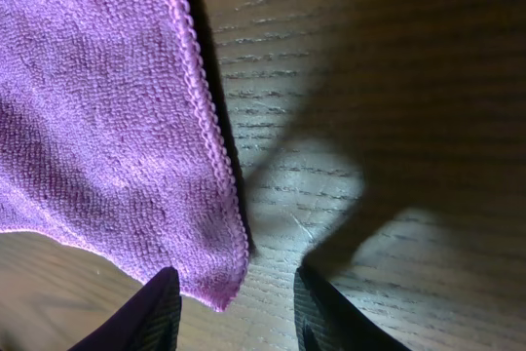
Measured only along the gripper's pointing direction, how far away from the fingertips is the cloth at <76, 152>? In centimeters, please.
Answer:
2.8 centimeters
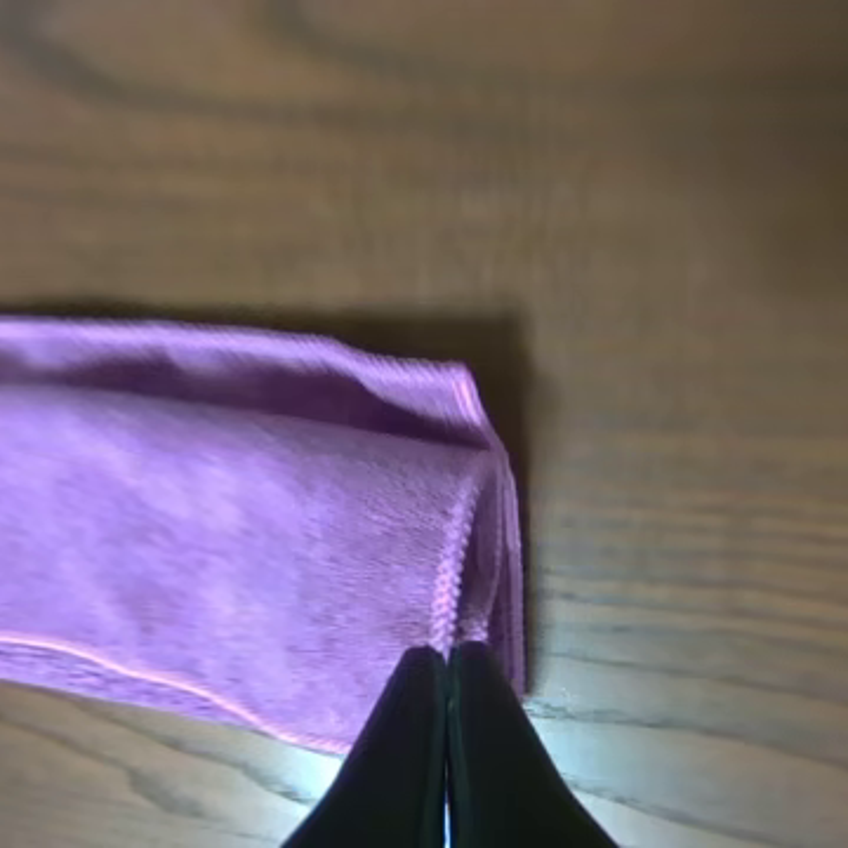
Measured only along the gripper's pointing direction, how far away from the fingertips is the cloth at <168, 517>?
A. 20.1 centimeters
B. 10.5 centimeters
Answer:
B
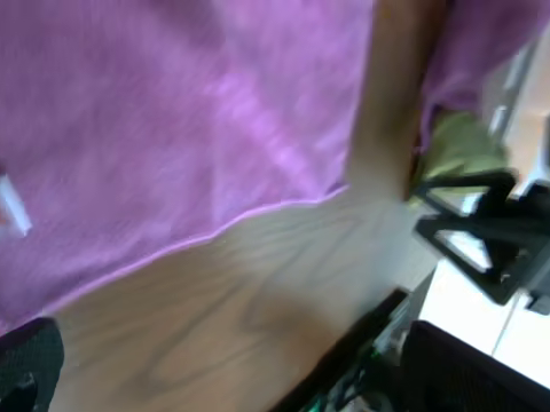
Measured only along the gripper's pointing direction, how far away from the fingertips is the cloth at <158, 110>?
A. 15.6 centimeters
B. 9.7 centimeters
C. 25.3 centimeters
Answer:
B
